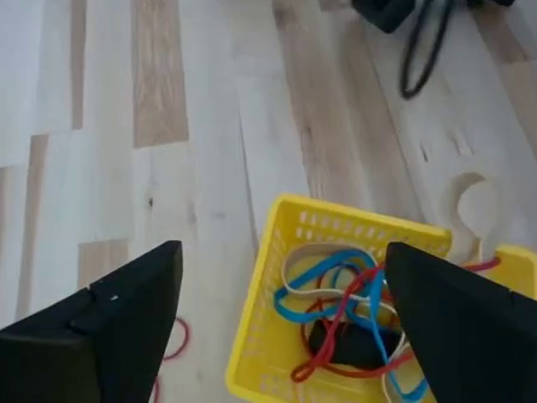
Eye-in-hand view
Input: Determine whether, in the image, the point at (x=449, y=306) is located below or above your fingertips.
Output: Below
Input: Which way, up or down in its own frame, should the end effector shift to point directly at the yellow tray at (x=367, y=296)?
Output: Down
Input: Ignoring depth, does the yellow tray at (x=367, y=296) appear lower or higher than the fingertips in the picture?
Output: Lower
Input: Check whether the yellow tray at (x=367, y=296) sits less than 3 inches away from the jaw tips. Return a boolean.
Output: False
